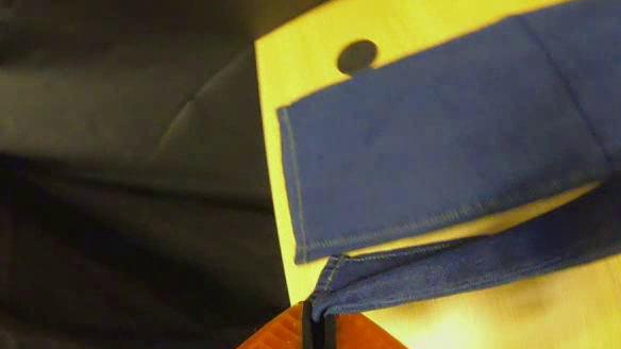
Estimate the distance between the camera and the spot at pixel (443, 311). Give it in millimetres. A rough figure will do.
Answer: 237
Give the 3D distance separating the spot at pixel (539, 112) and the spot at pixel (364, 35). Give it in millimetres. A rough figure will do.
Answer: 219
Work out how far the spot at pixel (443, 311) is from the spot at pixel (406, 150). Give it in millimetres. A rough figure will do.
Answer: 163
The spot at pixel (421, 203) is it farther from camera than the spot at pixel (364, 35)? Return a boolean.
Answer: false
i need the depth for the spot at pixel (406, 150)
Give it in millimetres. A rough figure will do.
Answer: 300
